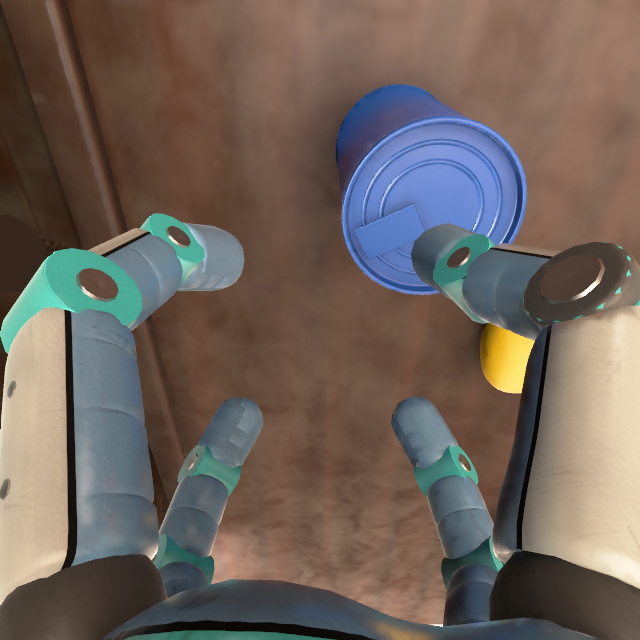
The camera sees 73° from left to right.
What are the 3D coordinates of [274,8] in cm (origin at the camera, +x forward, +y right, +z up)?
(21.5, -2.3, 15.5)

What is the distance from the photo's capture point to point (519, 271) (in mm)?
72

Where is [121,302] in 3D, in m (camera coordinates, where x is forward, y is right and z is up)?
(0.066, -0.030, 0.003)

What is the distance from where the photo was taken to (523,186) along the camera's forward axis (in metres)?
0.15

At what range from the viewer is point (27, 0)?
0.677ft

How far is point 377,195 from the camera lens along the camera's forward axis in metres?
0.16

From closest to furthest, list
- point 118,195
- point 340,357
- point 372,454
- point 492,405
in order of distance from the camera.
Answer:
point 118,195 → point 340,357 → point 492,405 → point 372,454

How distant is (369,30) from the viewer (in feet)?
0.72

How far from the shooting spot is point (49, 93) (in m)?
0.23

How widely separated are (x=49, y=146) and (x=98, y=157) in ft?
0.09

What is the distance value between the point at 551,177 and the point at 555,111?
0.04 meters

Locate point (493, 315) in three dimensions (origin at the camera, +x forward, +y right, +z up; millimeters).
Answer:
(78, 31, 1)

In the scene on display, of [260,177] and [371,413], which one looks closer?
[260,177]

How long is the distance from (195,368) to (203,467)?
0.754 feet

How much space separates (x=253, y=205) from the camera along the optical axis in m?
0.27

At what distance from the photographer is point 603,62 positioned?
0.23m

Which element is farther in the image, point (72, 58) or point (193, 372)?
point (193, 372)

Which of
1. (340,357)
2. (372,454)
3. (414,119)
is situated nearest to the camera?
(414,119)

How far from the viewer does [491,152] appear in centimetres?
15.1

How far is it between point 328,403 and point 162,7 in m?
0.28

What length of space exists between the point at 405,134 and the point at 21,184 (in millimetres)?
196

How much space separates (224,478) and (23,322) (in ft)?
0.27

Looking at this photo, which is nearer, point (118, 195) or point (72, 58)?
point (72, 58)
